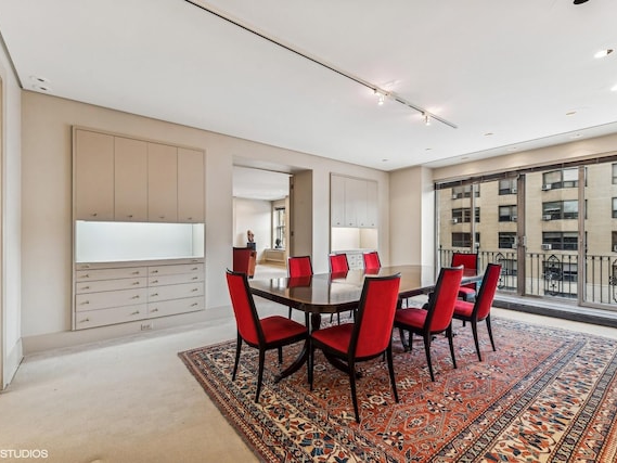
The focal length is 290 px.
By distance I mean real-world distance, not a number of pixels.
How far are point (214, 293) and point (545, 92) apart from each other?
15.4 ft

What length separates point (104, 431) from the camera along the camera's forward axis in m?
1.86

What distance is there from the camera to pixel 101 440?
1774mm

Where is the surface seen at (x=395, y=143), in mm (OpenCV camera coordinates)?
(1431, -1456, 4858)

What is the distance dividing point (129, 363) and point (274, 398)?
160 centimetres

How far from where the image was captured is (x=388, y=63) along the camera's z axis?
2.55m

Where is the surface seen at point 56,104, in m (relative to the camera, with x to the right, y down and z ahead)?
(-2.77, -1.40, 3.19)

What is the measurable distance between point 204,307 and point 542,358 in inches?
159

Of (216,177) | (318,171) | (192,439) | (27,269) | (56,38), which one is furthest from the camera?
(318,171)

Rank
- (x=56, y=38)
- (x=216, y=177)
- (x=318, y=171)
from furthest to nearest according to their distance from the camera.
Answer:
(x=318, y=171) → (x=216, y=177) → (x=56, y=38)

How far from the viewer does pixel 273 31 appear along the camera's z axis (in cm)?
215

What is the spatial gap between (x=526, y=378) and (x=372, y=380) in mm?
1341

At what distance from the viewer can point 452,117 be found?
3782mm

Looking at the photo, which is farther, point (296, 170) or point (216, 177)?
point (296, 170)

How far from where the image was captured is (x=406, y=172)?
6.73 m

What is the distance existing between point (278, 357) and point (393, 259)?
465cm

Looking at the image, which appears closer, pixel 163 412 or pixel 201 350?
pixel 163 412

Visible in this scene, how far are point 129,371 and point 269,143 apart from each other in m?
3.65

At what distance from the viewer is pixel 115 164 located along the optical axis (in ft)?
11.5

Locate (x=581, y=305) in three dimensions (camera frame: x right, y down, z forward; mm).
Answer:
(4422, 1192, 4788)

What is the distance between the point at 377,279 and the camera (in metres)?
1.98

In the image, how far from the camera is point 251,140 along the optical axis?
468 centimetres
